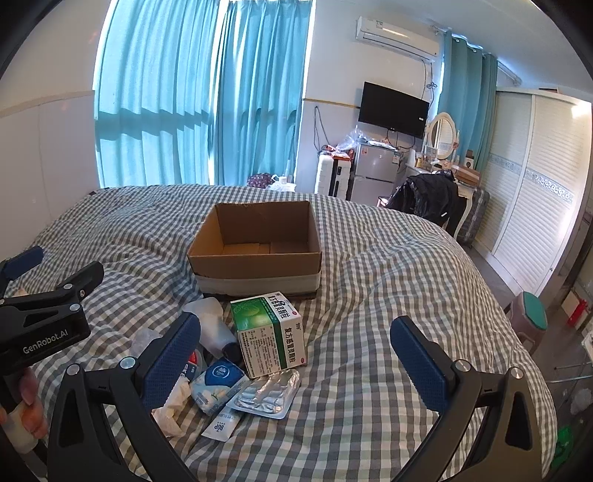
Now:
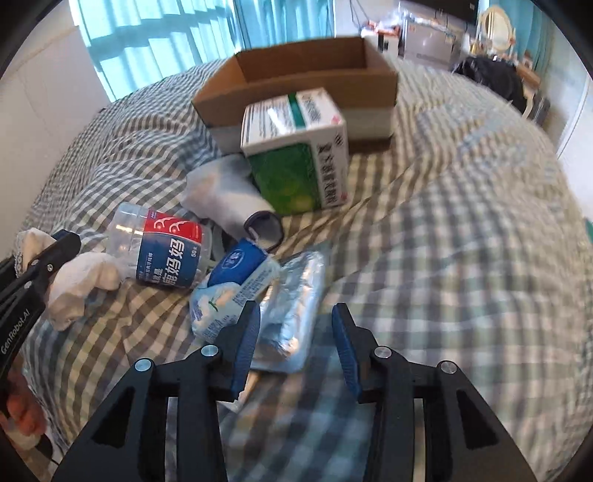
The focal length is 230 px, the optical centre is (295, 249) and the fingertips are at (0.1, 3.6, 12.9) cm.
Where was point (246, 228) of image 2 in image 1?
[223, 351]
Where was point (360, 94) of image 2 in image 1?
[298, 267]
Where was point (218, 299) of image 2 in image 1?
[218, 394]
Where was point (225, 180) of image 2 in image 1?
[208, 319]
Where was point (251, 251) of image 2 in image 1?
[233, 369]
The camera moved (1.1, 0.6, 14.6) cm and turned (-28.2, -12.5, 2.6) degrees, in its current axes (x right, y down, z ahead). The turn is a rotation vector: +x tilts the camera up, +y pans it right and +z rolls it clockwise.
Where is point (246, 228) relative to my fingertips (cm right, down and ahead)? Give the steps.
Same point in image 1: (223, 351)
Lens distortion: too large to triangulate
Depth ≈ 17.2 cm
Right of the camera = (x − centre x) × depth / focal length = (246 − 295) × 17.2 / 230 = -3.7 cm
Down from the camera = (y − centre y) × depth / focal length = (228 − 249) × 17.2 / 230 = -1.6 cm
Offset = (right, down, depth) − fingertips = (-3.7, -1.6, 17.2) − (0.1, 3.6, 12.9) = (-3.8, -5.2, 4.3) cm
Between the fingers? no
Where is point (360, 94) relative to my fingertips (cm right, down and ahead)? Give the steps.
Same point in image 1: (298, 267)
Lens distortion: too large to triangulate
Depth ≈ 18.4 cm
Right of the camera ≈ 6.4 cm
Down from the camera ≈ -15.5 cm
Offset = (right, down, depth) − fingertips = (6.4, -15.5, 18.4) − (0.1, 3.6, 12.9) = (6.3, -19.1, 5.5) cm
Between the fingers? no
